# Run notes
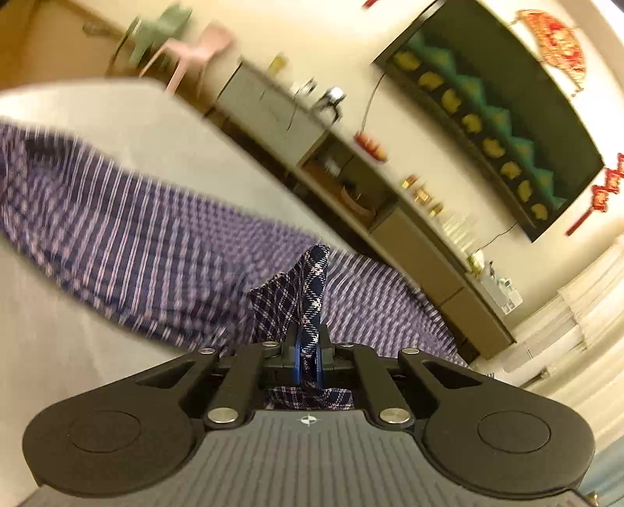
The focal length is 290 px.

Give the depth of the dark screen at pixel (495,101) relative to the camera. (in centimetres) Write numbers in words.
One hundred twenty-one centimetres.
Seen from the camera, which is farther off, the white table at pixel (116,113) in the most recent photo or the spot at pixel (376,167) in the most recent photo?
The spot at pixel (376,167) in the most recent photo.
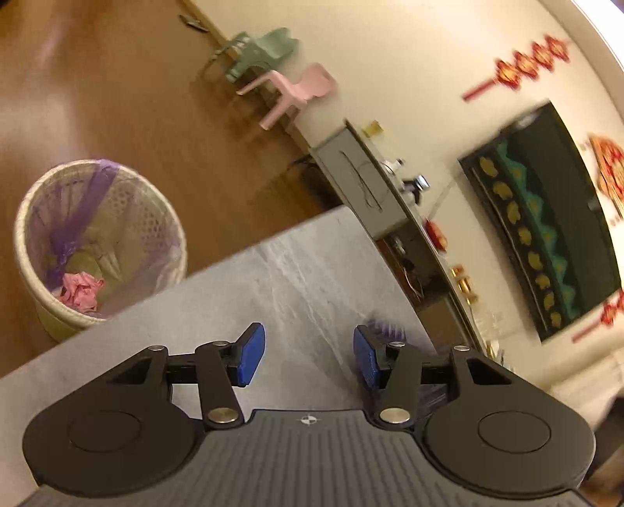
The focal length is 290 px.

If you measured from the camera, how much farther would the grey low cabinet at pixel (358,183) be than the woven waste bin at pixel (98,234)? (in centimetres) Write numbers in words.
One hundred twenty-six centimetres.
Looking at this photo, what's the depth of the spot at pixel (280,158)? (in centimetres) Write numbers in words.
One hundred eighty-four centimetres.
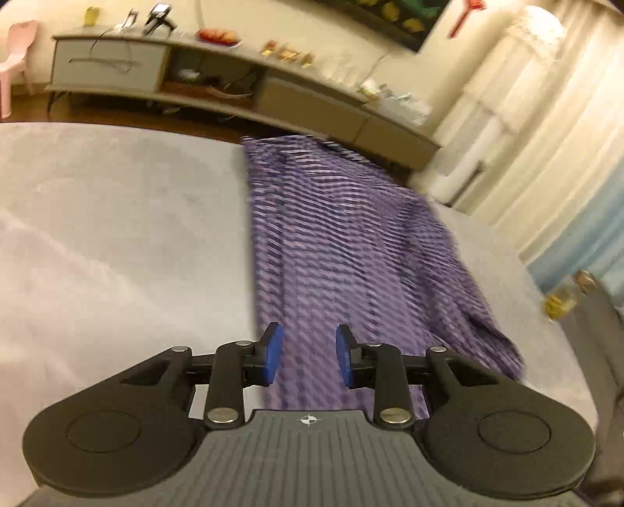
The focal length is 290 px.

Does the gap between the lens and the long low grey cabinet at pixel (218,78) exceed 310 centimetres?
No.
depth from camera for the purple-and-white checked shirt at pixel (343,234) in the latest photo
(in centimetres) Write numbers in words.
Thirty-four centimetres.
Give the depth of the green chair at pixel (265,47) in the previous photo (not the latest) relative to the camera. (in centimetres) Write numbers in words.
One hundred eighty centimetres.
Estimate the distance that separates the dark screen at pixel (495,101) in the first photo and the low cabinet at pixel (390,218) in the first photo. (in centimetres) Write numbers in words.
Ninety-six centimetres.
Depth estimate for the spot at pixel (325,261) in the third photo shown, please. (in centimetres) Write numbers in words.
Thirty centimetres.
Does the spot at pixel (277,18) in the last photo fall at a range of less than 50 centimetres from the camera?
No.
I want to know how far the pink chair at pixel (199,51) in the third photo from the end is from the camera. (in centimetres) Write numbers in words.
One hundred sixty-one centimetres.
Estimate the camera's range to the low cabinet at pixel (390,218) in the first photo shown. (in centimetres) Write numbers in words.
One hundred forty-six centimetres.
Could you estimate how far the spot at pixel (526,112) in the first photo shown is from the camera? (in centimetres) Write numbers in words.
One hundred sixteen centimetres.
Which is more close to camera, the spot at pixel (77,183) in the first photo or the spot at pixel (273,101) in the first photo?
The spot at pixel (77,183) in the first photo.
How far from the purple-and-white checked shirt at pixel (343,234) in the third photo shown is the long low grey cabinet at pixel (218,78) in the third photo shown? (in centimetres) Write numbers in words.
One hundred forty-five centimetres.
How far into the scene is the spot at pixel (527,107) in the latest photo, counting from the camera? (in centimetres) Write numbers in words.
One hundred thirty-two centimetres.
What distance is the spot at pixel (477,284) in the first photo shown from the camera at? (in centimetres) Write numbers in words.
One hundred fifty-eight centimetres.
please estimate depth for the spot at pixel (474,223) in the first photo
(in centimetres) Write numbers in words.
One hundred sixty-one centimetres.
